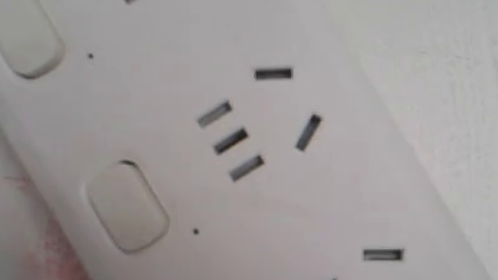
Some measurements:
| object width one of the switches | 12mm |
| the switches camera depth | 123mm |
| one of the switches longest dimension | 18mm |
